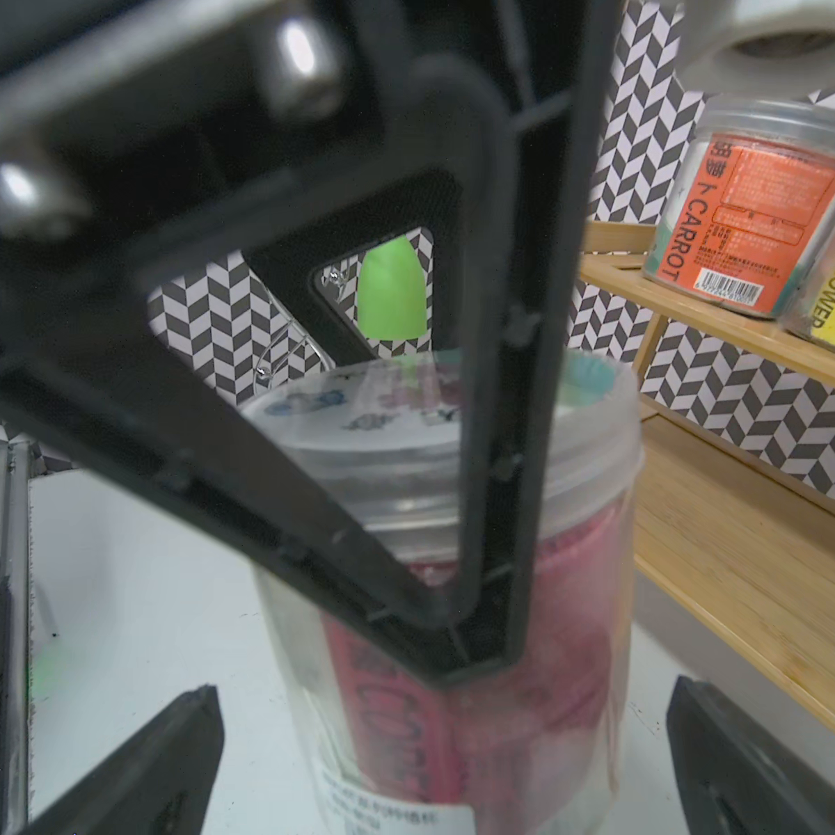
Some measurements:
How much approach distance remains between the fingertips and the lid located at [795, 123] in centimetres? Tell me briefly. That'd be 18.2 cm.
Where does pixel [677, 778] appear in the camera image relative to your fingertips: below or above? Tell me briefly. Pixel [677, 778] appears below the fingertips in the camera image.
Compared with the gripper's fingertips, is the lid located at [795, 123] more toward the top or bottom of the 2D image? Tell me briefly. The lid located at [795, 123] is nearer the top of the 2D image than the gripper's fingertips.
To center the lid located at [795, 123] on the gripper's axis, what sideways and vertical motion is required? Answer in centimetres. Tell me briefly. You'd move 16.4 cm right and 11.3 cm up.
